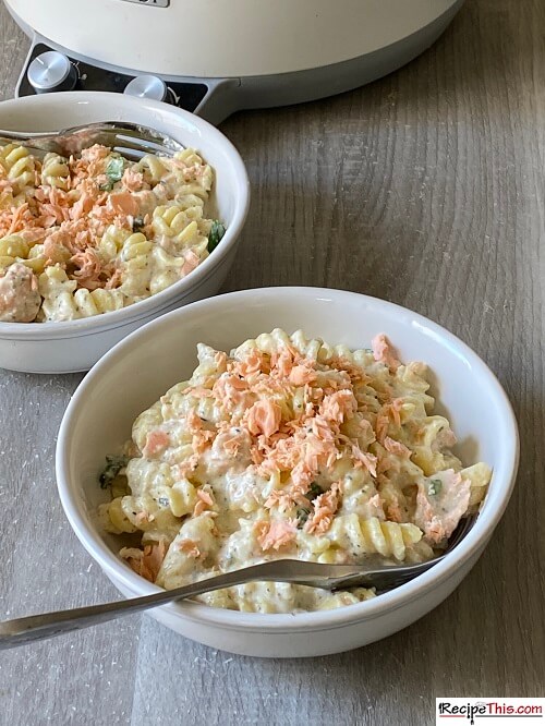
I'm curious how wide the pasta dish at <289, 470> is.
A: 16.0 cm
B: 8.9 cm
C: 5.0 cm
Answer:
A
36 cm wide hole, the white bowl rim at <317, 616> pass or not
A: Yes
B: No
Answer:
A
In the real world, how wide is the white ceramic bowl at <227, 330>?
A: 44.7 cm
B: 15.9 cm
C: 26.7 cm
Answer:
B
How far is the white ceramic bowl at <227, 330> from me, looking through this camera?
A: 195.2 cm
B: 331.4 cm
C: 114.9 cm
D: 67.7 cm
Answer:
D
